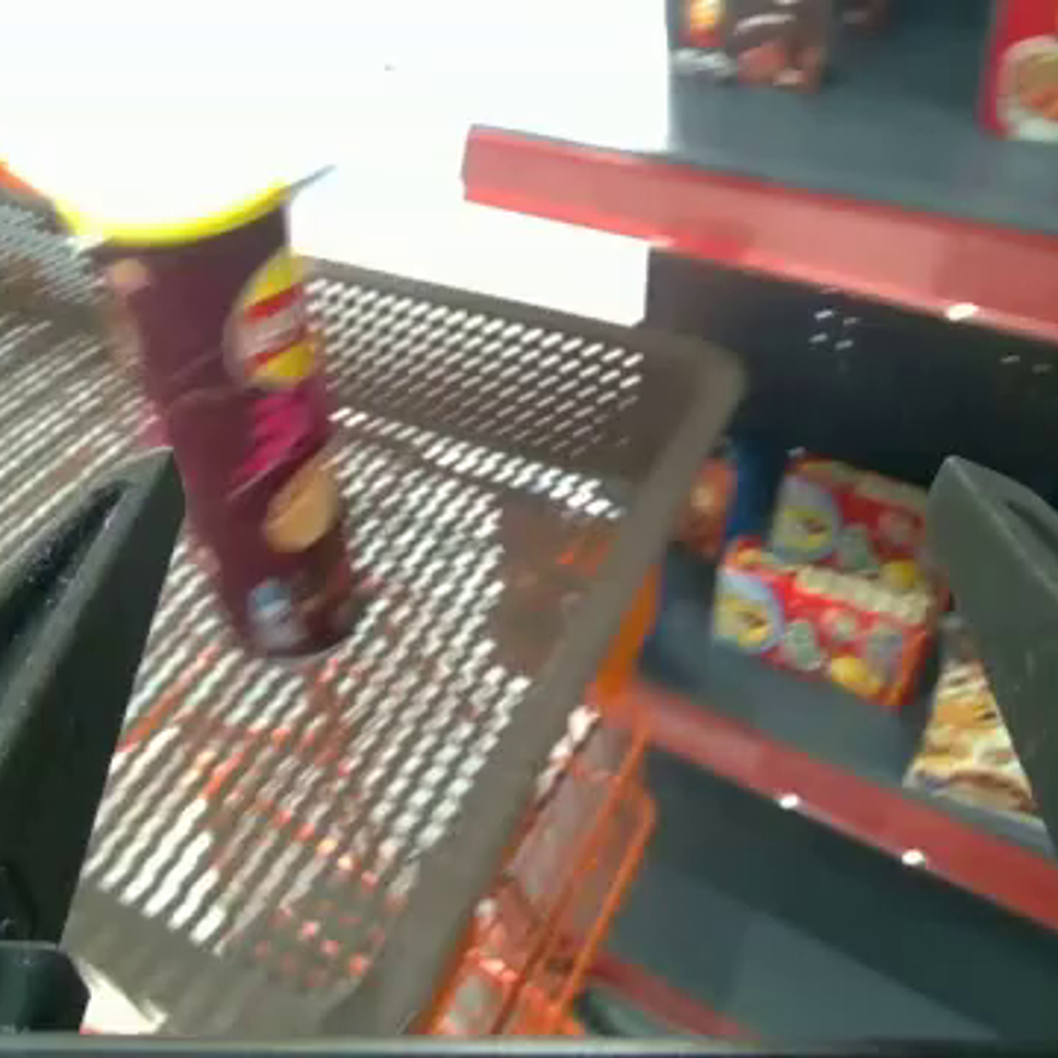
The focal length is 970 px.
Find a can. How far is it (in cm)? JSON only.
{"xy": [201, 274], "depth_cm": 28.8}
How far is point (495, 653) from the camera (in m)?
0.425
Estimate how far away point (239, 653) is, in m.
0.420
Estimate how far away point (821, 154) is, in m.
0.496
